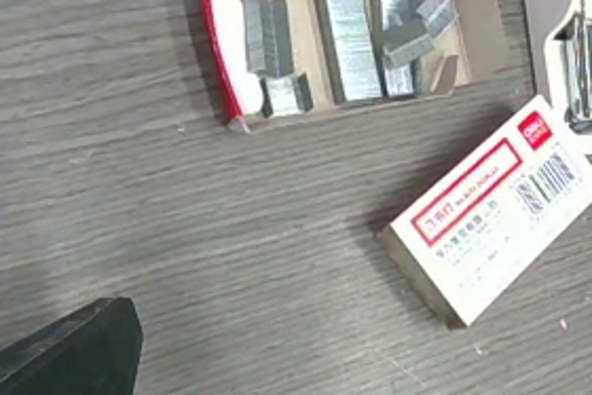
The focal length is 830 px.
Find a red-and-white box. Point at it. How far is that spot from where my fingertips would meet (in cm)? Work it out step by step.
Where the fingertips would meet: at (370, 320), depth ≈ 14.9 cm
Red-and-white box: at (483, 222), depth ≈ 24.4 cm
Forward = object depth − fingertip depth = 24.4 − 14.9 = 9.5 cm
Right of the fingertips ≈ 3.1 cm
Down from the fingertips ≈ -1.8 cm
Straight-line distance = √(forward² + right² + down²) = √(9.5² + 3.1² + (-1.8)²) = 10.2 cm
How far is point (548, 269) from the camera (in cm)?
27.4
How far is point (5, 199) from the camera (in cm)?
20.2
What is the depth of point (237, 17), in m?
0.224
